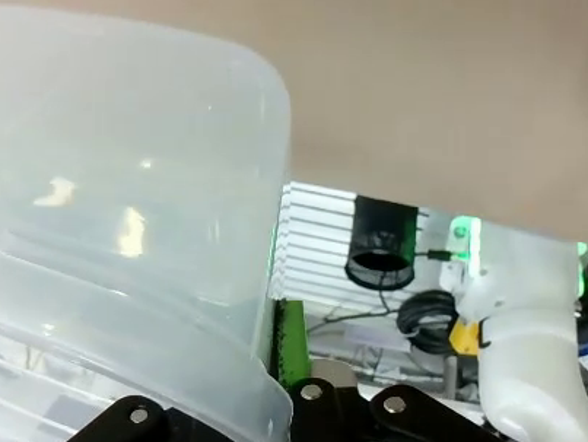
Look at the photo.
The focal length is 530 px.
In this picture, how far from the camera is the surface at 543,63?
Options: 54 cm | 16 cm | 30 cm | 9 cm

30 cm

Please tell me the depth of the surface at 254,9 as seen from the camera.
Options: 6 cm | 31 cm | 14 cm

31 cm

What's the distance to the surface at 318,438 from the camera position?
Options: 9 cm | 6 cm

9 cm

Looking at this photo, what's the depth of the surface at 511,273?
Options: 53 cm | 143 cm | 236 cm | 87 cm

53 cm

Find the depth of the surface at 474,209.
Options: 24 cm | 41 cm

41 cm

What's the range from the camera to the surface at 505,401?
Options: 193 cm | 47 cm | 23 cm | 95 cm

47 cm

